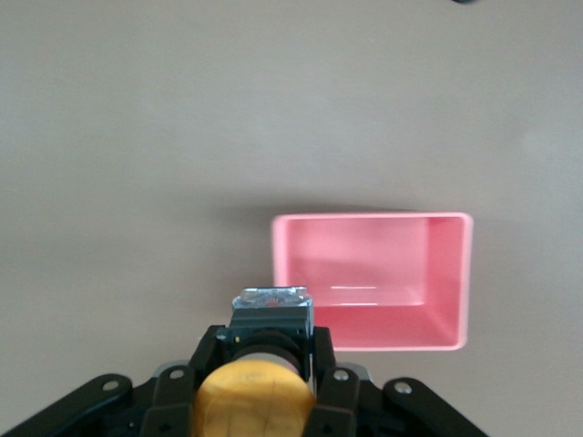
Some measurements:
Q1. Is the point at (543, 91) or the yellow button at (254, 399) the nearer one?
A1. the yellow button at (254, 399)

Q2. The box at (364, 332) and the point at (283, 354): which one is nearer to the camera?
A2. the point at (283, 354)

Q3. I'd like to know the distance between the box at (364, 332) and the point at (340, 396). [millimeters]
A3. 209 millimeters

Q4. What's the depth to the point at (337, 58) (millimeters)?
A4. 312 millimeters

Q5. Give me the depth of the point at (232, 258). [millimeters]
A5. 341 millimeters

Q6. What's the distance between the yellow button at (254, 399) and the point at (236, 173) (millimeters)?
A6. 246 millimeters

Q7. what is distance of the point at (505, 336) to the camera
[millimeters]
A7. 344 millimeters

